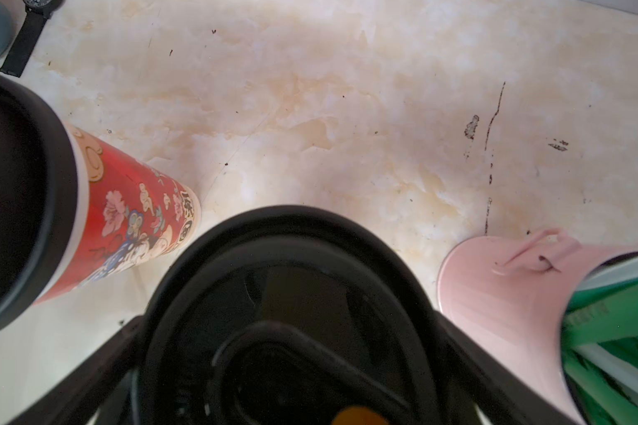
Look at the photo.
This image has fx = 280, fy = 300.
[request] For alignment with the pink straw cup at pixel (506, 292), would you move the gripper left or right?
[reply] Hmm, right.
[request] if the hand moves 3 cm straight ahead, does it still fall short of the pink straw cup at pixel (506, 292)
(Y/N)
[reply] Y
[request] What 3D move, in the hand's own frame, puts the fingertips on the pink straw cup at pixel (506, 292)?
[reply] Move 12.9 cm to the right, 4.0 cm down and 5.6 cm forward.
